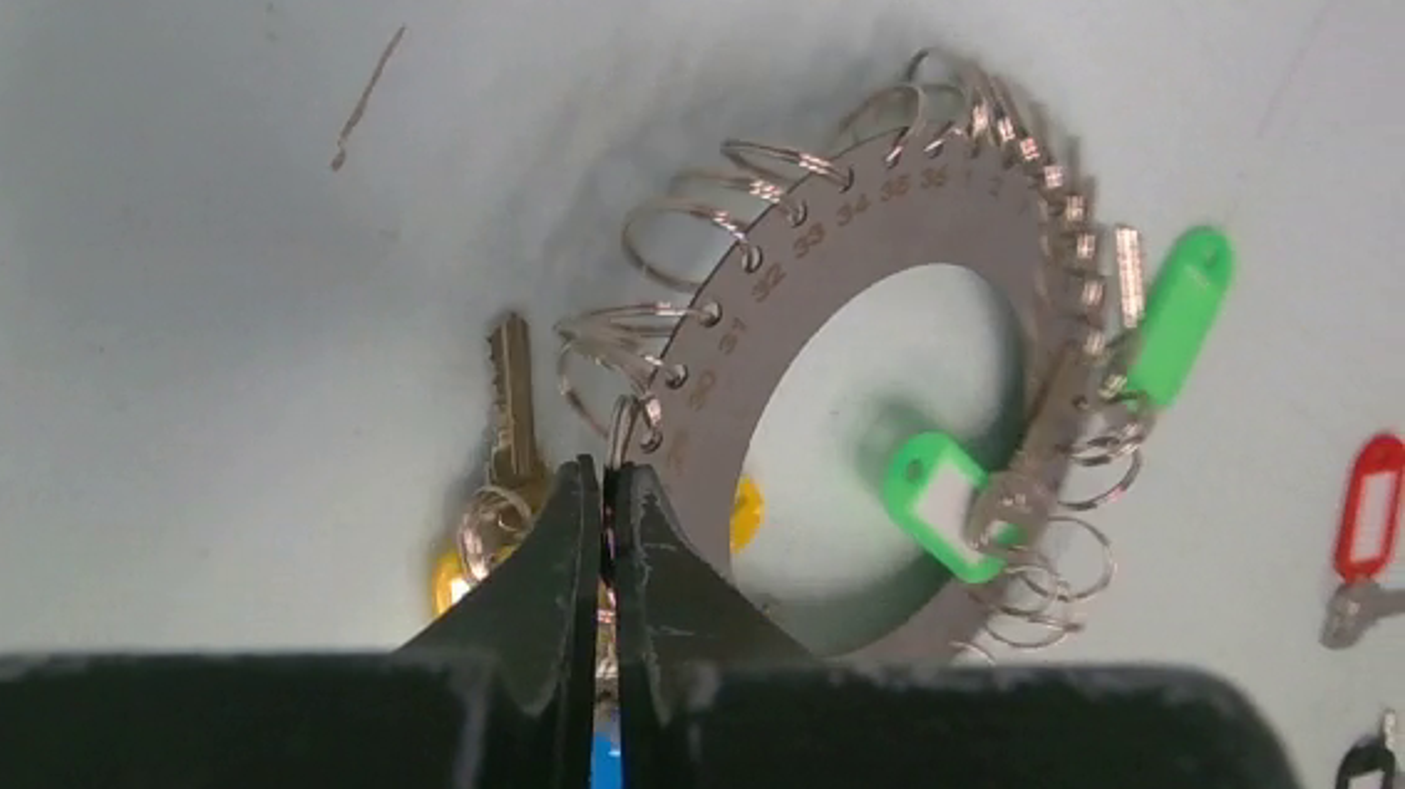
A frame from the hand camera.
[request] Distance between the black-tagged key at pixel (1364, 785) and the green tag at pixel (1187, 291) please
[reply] 23 centimetres
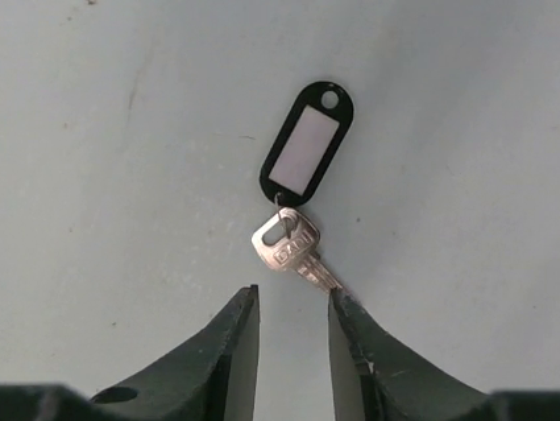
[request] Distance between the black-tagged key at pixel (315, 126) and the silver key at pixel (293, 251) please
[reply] 5 centimetres
